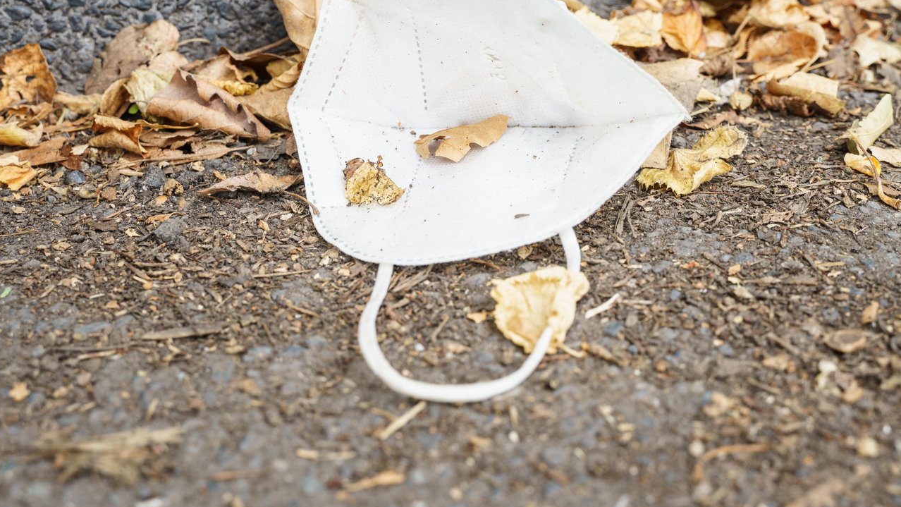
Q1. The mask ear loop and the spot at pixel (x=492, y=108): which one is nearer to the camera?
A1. mask ear loop

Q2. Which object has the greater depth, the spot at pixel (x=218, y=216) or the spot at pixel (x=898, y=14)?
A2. spot at pixel (x=898, y=14)

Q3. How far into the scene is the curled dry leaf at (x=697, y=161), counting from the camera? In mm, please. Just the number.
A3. 469

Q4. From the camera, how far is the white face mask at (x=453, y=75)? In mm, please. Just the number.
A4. 473

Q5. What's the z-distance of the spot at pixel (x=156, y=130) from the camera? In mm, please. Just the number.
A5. 501

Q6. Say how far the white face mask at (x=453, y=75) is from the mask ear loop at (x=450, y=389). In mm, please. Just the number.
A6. 150

